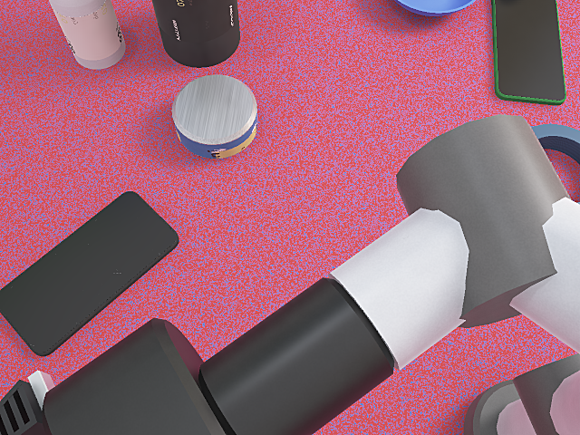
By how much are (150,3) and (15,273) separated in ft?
1.140

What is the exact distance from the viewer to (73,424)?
0.225 metres

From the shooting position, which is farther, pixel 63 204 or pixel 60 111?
pixel 60 111

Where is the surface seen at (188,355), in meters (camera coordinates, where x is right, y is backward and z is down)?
(-0.042, -0.249, 0.057)

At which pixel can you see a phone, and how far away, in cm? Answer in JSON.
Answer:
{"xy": [86, 273], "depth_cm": 54.8}

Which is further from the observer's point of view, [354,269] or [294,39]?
[294,39]

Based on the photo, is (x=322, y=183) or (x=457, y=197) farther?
(x=322, y=183)

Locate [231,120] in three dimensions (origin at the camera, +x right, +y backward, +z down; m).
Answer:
(-0.057, -0.591, -0.096)

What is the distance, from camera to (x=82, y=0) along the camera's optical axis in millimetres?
576

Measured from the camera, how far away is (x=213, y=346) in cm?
52.9

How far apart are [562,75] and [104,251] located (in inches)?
20.20

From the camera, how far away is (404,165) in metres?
0.258

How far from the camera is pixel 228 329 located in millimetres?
536

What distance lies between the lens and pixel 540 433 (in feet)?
1.235

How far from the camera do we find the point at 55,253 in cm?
55.6

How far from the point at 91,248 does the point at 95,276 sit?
2.9 centimetres

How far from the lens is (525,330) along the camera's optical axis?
0.540 m

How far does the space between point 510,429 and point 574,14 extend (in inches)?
19.77
